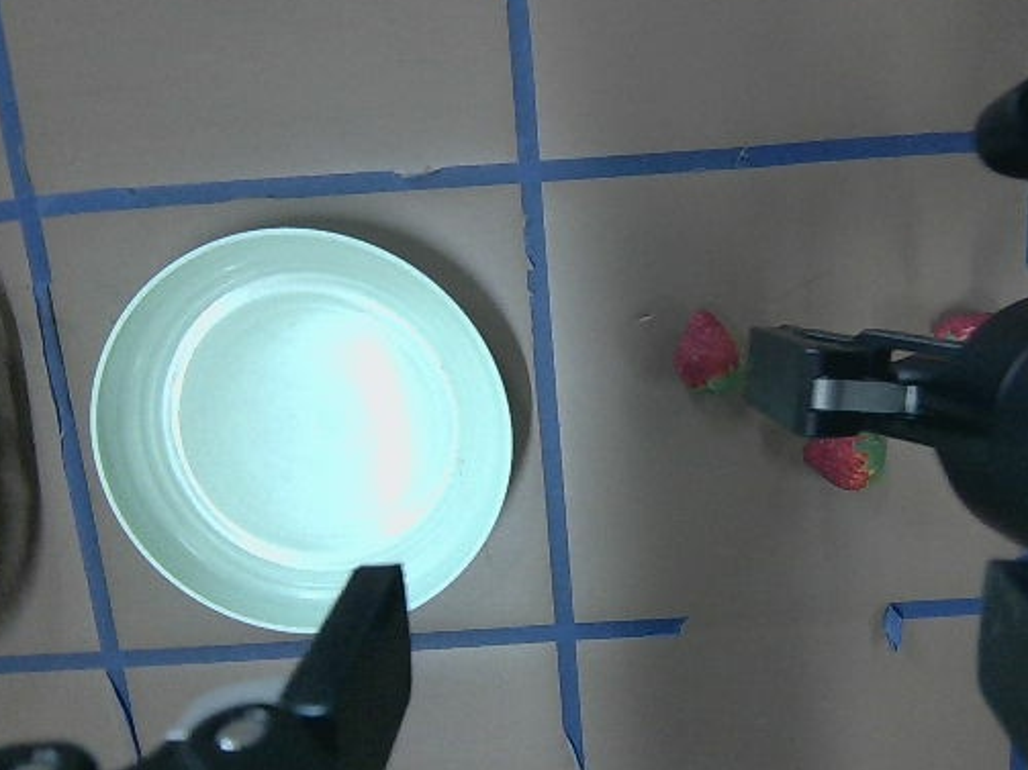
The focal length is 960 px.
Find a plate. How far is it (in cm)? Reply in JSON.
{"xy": [301, 417], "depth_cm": 46.9}
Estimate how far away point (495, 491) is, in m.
0.47
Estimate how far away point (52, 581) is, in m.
0.49
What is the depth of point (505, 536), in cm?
48.7
